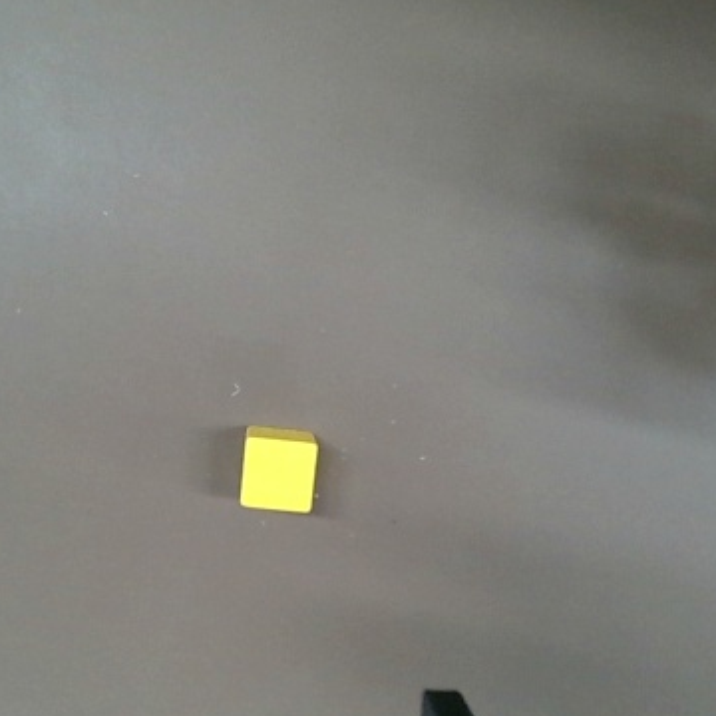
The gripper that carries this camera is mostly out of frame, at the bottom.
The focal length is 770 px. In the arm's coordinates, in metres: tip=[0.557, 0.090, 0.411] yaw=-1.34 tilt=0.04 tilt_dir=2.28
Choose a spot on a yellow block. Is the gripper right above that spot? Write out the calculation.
Yellow block: at (281, 456)
Going straight down, the gripper lands at: (252, 443)
Offset right in the picture ~ 0.020 m
Offset up in the picture ~ -0.010 m
Picture right, in the arm's axes = (cos(yaw), sin(yaw)) = (cos(-1.34), sin(-1.34)) = (0.229, -0.973)
Picture up, in the arm's axes = (-sin(yaw), cos(yaw)) = (0.973, 0.229)
Move = offset right * picture right + offset up * picture up = 0.020 * (0.229, -0.973) + (-0.010) * (0.973, 0.229) = (-0.005, -0.022) m
Target = tip + move = (0.557, 0.090) + (-0.005, -0.022) = (0.552, 0.068) m
Length of the move = sqrt((-0.005)**2 + (-0.022)**2) = 0.023 m
Lined up (within 0.02 m)? 0.023 >= 0.02, so no
